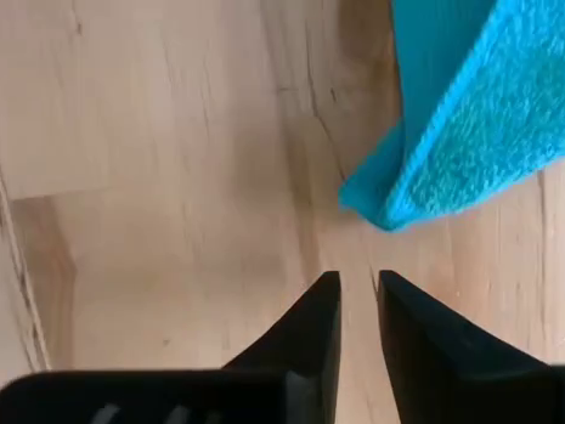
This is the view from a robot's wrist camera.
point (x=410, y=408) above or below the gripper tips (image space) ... below
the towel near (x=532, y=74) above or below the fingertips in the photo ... above
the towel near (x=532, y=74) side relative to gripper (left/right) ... right
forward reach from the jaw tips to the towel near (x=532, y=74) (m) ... 0.018
